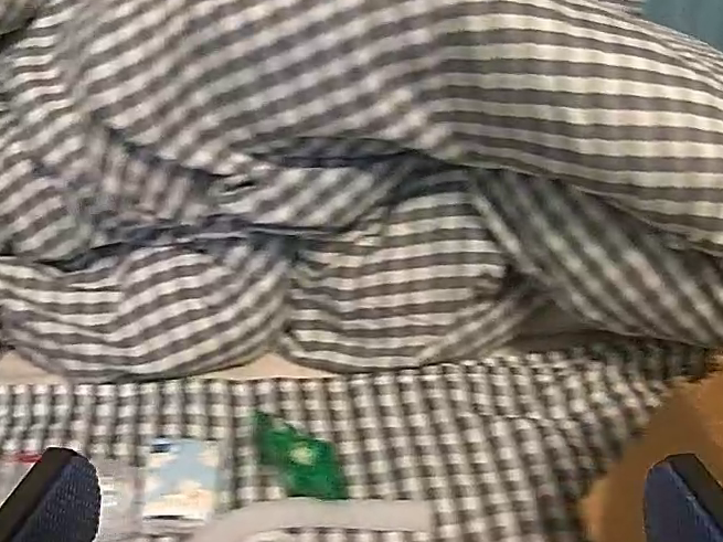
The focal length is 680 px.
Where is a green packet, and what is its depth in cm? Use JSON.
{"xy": [306, 463], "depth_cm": 43.4}
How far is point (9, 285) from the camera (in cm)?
49.6
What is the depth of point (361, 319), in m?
0.541
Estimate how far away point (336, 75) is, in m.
0.425
